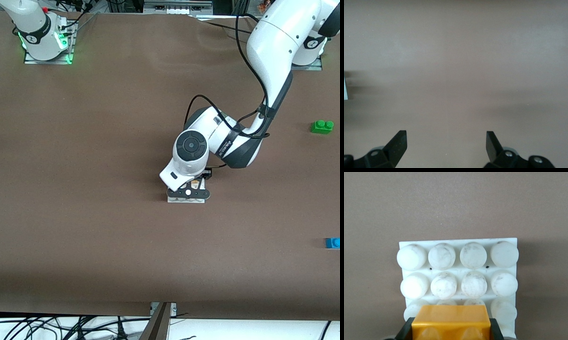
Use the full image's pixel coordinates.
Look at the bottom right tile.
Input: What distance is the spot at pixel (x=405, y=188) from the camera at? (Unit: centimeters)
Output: 18.3
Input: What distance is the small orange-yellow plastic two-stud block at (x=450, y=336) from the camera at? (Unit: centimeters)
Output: 13.1
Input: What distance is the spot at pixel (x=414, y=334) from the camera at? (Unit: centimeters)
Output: 13.5
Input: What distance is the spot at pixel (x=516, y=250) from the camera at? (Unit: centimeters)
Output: 16.8
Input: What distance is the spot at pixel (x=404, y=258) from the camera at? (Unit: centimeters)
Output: 17.6
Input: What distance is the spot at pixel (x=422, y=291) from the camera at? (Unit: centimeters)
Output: 18.4
